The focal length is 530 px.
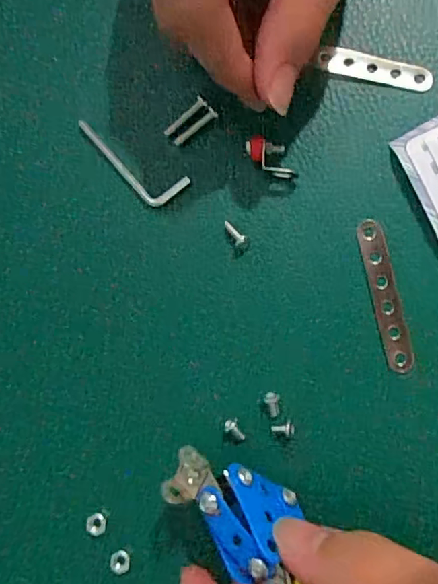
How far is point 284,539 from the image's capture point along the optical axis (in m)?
0.171

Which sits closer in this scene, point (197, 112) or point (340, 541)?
point (340, 541)

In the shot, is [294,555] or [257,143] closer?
[294,555]

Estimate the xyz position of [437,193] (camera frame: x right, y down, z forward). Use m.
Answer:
(0.086, -0.039, 0.202)

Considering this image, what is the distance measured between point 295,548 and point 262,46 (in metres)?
0.161

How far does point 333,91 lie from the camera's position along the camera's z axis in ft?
0.701

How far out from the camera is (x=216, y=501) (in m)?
0.177

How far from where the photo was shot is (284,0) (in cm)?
16.6

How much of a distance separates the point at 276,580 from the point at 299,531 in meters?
0.016

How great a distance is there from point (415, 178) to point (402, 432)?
0.334ft

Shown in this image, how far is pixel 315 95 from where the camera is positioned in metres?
0.214

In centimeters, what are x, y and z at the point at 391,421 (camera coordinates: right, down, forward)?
(7.1, 5.3, 21.7)

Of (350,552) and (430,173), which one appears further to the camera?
(430,173)

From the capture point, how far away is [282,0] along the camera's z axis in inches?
6.53

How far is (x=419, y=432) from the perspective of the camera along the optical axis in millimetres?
211

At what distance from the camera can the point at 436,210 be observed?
201 millimetres

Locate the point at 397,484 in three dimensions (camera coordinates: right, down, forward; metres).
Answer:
(0.071, 0.076, 0.211)

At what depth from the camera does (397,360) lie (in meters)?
0.202

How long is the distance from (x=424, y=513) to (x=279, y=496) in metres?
0.062

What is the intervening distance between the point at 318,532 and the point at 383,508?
0.168 ft

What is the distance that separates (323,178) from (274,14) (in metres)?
0.066
